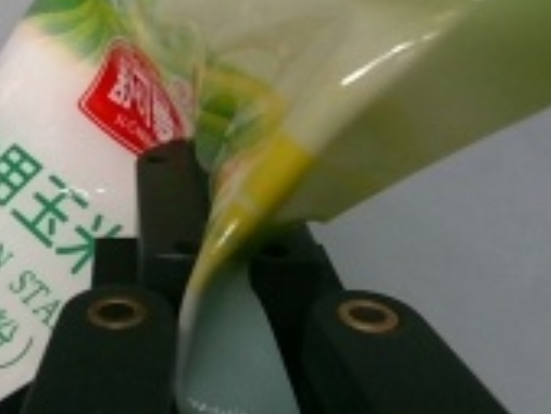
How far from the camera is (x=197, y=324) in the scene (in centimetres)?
7.8

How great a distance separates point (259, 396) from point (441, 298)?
4.00 inches

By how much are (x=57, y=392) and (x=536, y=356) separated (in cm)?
12.8

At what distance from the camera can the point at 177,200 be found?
0.097 meters

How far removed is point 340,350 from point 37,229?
0.265ft

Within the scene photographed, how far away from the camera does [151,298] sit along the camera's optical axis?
7.6 cm

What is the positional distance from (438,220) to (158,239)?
0.102 metres

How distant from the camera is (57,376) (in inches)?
2.48

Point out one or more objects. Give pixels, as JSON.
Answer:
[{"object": "green film", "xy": [360, 30]}]

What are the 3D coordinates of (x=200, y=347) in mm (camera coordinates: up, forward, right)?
(-15, 77, -8)

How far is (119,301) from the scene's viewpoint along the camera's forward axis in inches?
3.00

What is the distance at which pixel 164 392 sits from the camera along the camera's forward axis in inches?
2.47

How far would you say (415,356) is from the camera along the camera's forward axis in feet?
0.238

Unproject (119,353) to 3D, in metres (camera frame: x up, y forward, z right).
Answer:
(-0.014, 0.068, -0.015)

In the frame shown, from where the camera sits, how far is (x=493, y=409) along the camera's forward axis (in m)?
0.066
